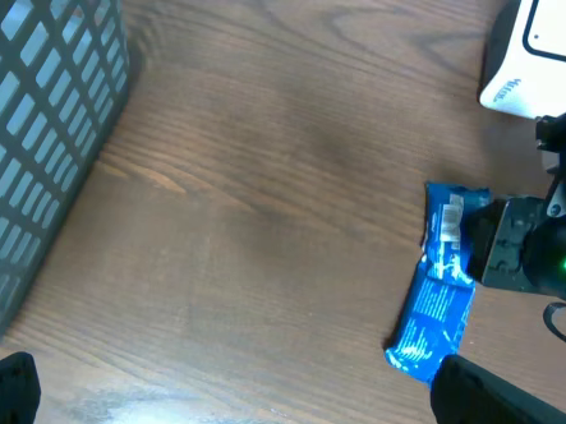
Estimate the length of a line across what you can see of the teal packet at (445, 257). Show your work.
Real size ≈ 18.4 cm
Edges: (415, 378), (463, 188)
Size in pixels = √((463 − 415)² + (378 − 188)²) = 196 px
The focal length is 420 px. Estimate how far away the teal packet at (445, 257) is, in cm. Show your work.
Depth = focal length × real size / size in pixels = 420 × 18.4 / 196 = 39.4 cm
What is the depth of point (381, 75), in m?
0.461
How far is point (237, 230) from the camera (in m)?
0.414
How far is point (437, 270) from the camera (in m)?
0.380
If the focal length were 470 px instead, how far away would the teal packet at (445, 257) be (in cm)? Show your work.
Depth = focal length × real size / size in pixels = 470 × 18.4 / 196 = 44.1 cm
